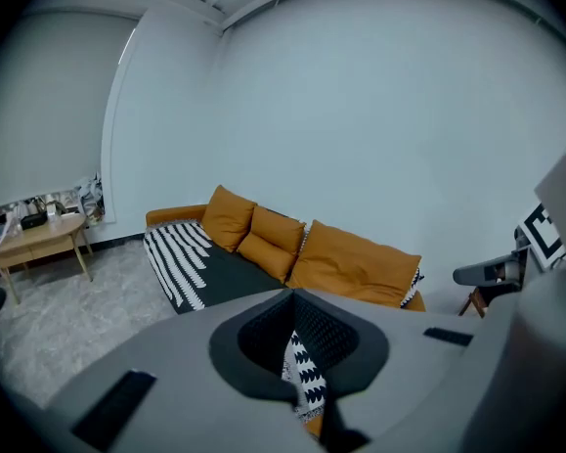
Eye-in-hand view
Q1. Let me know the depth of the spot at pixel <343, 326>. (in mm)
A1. 63

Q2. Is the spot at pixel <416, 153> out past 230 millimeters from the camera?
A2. Yes

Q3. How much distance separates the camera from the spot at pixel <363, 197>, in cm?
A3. 65.1

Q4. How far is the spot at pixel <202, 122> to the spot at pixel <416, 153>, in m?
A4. 1.885

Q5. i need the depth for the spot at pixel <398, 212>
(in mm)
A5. 571

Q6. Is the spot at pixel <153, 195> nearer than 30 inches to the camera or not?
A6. No

